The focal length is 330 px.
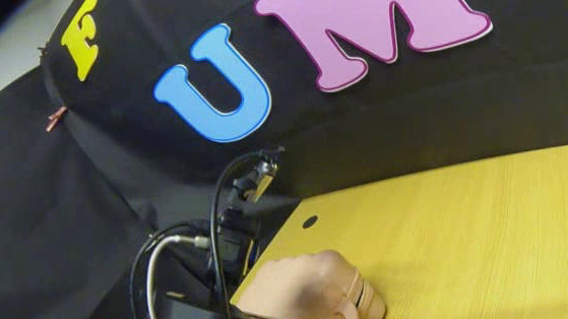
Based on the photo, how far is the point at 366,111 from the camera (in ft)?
2.27

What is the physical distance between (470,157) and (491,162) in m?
0.05

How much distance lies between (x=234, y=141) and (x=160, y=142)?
309 millimetres

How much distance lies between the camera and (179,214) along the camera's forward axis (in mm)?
1077

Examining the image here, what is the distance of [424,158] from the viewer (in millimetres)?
717

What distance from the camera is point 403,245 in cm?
58.1

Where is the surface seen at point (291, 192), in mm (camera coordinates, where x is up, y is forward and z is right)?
(-118, 1036, 23)

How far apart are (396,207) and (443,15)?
0.49 meters

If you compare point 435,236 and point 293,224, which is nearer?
point 435,236

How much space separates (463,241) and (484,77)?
0.36 metres

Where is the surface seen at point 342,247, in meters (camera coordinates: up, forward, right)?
(-0.230, 0.716, 0.134)

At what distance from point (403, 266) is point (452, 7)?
54.9cm

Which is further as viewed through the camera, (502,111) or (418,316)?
(502,111)

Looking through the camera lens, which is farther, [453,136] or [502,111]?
[453,136]

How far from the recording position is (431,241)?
538 millimetres

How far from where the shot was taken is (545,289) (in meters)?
0.29

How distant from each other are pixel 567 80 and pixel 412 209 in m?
0.46

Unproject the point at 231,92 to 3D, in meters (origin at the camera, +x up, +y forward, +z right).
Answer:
(0.190, 0.795, -0.140)

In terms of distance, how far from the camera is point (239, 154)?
93.3 centimetres

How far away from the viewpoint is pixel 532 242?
37.6cm

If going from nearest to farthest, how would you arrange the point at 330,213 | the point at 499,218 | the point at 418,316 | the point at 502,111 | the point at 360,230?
the point at 418,316, the point at 499,218, the point at 502,111, the point at 360,230, the point at 330,213

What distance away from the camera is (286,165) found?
926 mm

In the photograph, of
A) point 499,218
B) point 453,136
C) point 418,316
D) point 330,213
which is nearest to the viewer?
point 418,316
